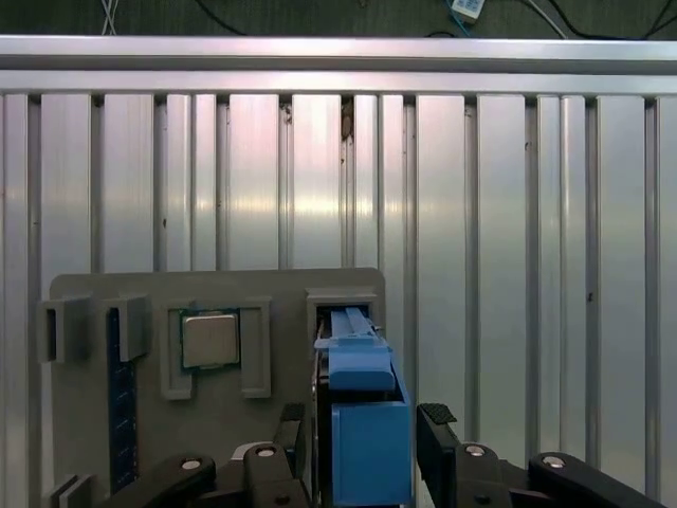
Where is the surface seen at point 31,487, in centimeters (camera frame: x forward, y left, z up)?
(26.3, 19.3, -14.5)

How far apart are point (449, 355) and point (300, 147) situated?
164 millimetres

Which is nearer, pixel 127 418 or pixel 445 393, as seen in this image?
pixel 127 418

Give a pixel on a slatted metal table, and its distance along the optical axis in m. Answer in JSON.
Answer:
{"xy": [508, 212], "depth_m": 0.272}

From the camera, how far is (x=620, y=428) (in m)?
0.272

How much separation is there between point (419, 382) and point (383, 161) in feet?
0.472

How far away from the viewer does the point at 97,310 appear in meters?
0.254

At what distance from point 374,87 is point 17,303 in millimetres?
267

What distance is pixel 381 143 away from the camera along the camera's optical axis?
0.891 ft

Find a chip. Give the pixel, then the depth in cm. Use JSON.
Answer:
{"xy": [211, 339], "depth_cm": 24.9}

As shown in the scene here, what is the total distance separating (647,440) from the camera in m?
0.274

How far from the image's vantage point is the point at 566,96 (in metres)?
0.272

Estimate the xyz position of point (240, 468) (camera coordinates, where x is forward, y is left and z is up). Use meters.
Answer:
(0.111, 0.025, -0.056)

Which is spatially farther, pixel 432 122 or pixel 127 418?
pixel 432 122

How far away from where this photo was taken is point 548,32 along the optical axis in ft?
3.704

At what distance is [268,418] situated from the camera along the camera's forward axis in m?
0.258

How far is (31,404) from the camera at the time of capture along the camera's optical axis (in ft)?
0.865

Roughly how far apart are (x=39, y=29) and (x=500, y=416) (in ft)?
4.620
